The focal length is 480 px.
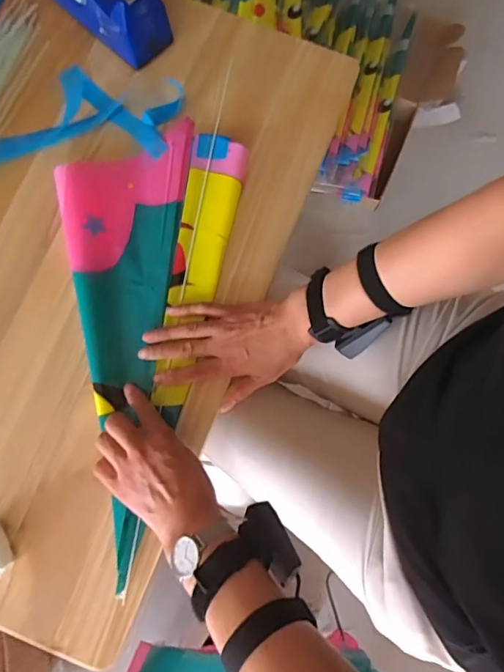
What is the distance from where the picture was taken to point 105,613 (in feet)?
1.724

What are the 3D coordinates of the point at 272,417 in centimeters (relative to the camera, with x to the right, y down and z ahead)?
(2.4, 9.2, 56.4)

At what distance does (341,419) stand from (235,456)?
0.447 feet

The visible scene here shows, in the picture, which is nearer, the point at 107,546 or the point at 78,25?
the point at 107,546

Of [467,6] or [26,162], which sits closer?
[26,162]

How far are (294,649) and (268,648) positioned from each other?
1.9cm

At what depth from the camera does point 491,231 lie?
356 mm

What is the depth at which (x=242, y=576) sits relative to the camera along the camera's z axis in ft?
1.345

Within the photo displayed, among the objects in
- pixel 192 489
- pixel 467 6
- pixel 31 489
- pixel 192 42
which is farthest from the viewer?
pixel 467 6

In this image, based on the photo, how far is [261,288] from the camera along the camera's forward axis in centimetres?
55.8

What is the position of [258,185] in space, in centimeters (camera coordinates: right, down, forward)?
(0.8, -18.9, 58.5)

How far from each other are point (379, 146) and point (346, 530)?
83.9cm

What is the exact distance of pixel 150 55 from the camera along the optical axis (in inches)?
23.56

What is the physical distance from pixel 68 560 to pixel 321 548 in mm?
271

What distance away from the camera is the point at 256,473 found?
1.824 feet

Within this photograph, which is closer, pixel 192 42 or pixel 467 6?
pixel 192 42

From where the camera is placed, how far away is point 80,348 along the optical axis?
0.577 meters

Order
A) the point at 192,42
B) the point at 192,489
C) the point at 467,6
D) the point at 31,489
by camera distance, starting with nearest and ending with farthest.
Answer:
1. the point at 192,489
2. the point at 31,489
3. the point at 192,42
4. the point at 467,6

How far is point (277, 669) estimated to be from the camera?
347 millimetres

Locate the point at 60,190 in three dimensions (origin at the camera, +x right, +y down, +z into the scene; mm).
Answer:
(-224, -171, 558)

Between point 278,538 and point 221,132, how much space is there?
47.1 centimetres

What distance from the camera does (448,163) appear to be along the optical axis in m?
1.218

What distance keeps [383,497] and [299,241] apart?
2.458ft
